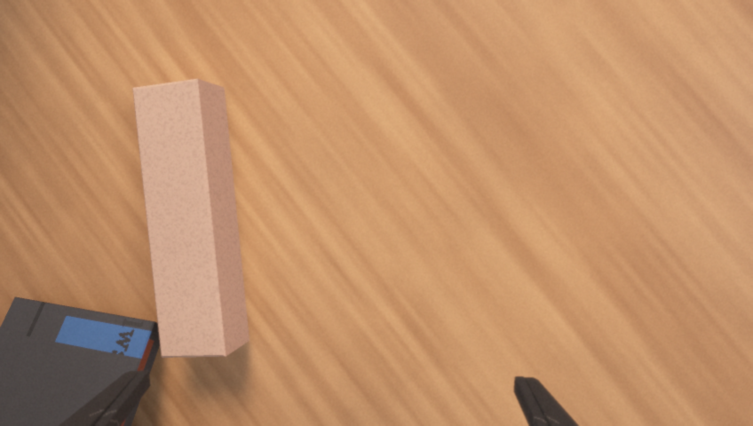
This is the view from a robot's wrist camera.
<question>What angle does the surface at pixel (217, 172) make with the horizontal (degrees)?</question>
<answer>approx. 90°</answer>
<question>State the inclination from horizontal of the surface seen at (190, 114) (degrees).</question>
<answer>approx. 0°</answer>
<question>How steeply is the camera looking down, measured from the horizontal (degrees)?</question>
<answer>approx. 77°</answer>
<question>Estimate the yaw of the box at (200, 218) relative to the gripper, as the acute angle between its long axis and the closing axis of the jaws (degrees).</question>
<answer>approx. 84°</answer>
